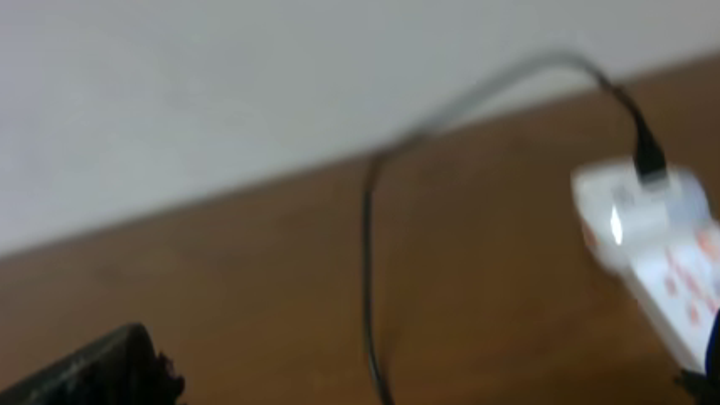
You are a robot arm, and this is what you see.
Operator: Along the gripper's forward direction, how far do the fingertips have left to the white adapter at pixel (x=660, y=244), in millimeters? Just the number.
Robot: 197
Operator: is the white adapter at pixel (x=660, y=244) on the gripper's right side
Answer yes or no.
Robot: Yes.
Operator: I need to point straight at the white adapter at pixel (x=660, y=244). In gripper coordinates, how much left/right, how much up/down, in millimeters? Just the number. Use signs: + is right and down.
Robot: (139, 99)
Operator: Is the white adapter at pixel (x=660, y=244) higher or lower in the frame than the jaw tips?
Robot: Higher.
